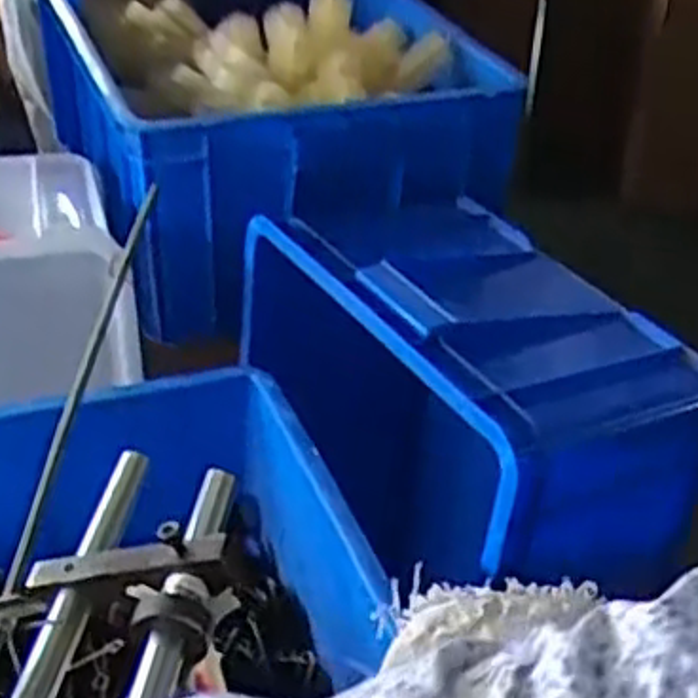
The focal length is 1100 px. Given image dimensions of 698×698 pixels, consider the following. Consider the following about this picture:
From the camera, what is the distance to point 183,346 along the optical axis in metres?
1.130

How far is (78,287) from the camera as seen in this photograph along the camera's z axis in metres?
1.195

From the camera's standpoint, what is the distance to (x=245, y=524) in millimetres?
1036

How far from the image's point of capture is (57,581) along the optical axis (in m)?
0.483

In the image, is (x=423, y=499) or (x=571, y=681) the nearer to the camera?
(x=571, y=681)

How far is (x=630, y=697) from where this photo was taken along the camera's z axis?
11.74 inches

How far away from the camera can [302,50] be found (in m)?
1.115

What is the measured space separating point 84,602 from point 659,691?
0.931ft

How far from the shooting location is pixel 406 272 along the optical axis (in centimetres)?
91.1

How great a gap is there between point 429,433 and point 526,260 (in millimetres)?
309

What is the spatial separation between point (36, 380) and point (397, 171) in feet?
1.687

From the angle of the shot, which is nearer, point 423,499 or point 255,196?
point 255,196

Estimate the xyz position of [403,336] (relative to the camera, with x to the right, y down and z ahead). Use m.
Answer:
(0.041, -0.009, 0.836)

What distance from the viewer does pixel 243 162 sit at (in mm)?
976

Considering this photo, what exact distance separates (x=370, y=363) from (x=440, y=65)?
1.014 ft

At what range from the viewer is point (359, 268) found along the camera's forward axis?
911 millimetres

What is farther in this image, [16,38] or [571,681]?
[16,38]

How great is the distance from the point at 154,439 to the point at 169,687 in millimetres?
459

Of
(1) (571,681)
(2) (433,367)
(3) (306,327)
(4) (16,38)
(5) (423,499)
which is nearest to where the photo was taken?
(1) (571,681)

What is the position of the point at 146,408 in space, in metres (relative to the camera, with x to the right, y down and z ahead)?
(-0.163, 0.049, 0.902)

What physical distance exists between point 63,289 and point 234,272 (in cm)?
24.4

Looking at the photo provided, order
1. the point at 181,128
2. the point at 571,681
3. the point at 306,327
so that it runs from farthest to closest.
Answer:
the point at 306,327 > the point at 181,128 > the point at 571,681

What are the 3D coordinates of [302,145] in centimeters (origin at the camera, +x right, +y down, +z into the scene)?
(-4.0, -17.5, 97.2)
